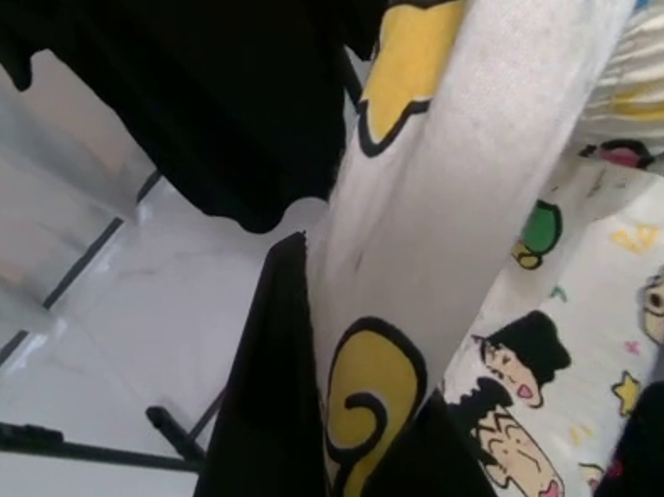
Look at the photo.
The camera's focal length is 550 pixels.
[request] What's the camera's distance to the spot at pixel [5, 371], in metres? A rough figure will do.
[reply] 1.42 m
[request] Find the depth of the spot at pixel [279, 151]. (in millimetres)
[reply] 773 mm
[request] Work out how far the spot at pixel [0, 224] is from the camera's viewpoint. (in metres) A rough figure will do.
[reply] 1.28 m
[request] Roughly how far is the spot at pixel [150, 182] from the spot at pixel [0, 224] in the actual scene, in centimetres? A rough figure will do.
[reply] 41 cm
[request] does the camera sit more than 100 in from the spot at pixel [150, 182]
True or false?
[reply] False
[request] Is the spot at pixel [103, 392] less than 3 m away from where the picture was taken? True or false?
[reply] True
